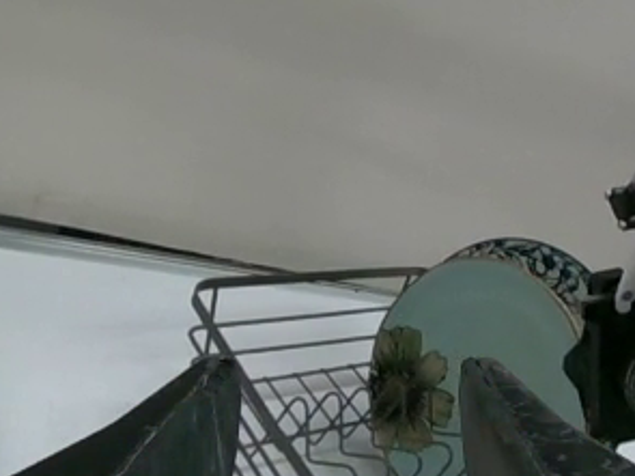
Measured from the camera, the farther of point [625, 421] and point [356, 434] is point [356, 434].
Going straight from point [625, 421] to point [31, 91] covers 52.4 centimeters.
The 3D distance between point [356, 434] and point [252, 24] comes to 35.4 centimeters.
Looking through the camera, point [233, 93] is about 75.6 centimeters away.
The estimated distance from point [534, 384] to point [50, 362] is 35.6 centimeters.
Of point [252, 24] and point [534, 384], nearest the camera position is point [534, 384].
